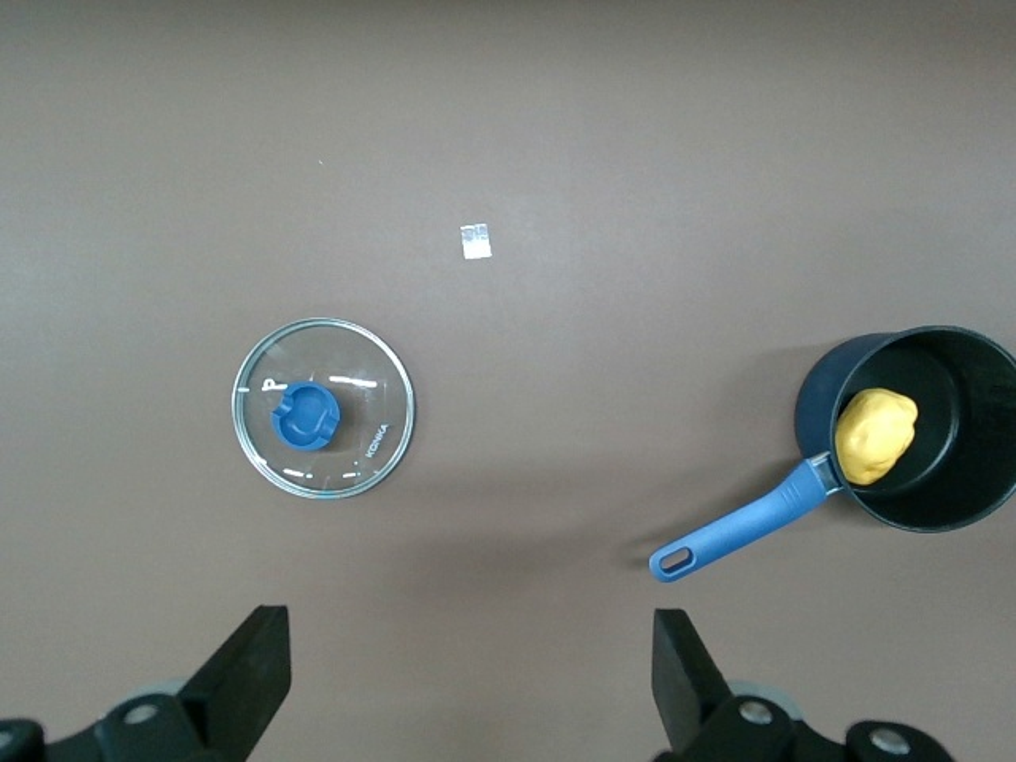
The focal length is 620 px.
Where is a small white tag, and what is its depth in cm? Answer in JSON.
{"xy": [473, 234], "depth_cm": 56.8}
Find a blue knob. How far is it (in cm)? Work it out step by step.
Pixel: (305, 419)
Edges: (291, 445), (323, 388)
Apparent size = sqrt((323 - 291)^2 + (445 - 388)^2) = 65 px
Real size ≈ 5.6 cm
Depth = focal length * real size / apparent size = 620 * 5.6 / 65 = 53.4 cm
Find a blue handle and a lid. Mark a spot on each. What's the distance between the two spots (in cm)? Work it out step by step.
Blue handle: pixel (810, 483), depth ≈ 49.9 cm
Lid: pixel (323, 392), depth ≈ 52.3 cm
Offset across the image ≈ 41.1 cm
Depth offset = 52.3 - 49.9 = 2.4 cm
Straight-line distance = sqrt(offset across the image^2 + depth offset^2) = sqrt(41.1^2 + 2.4^2) = 41.2 cm
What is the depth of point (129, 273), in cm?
57.6
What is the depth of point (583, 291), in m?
0.572
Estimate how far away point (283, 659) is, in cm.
14.8
